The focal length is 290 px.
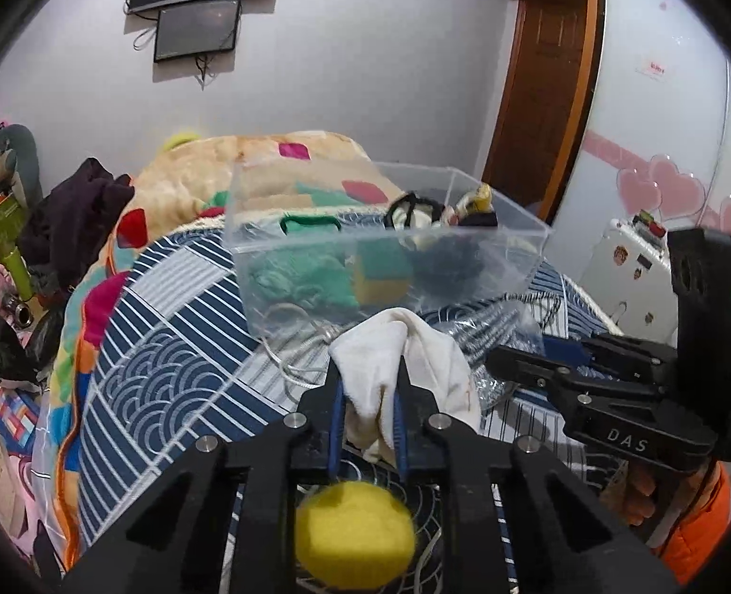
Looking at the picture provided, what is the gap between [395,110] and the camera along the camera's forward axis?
151.6 centimetres

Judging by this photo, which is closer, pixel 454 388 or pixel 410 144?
pixel 454 388

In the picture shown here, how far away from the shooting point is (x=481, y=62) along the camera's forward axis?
146.9cm

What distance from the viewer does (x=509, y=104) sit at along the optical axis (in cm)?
162.4

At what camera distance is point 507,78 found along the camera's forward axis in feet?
5.056

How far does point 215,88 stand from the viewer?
984 mm

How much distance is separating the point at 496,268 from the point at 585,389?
0.133 metres

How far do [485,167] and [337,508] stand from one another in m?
2.459

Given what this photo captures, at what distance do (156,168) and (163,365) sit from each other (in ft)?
2.248

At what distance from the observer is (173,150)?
598 millimetres

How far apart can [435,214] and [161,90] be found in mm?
1442

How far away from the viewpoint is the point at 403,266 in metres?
0.179

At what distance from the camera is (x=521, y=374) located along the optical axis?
132mm

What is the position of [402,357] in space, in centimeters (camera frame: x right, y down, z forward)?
(1.4, 2.3, 10.8)

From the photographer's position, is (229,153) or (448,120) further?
(448,120)

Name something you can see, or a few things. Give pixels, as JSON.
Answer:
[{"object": "white cloth", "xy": [412, 365]}, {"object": "clear bin", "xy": [534, 231]}]

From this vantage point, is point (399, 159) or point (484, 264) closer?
point (484, 264)

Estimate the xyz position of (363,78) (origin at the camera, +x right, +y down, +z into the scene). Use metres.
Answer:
(-0.017, -1.208, 1.293)
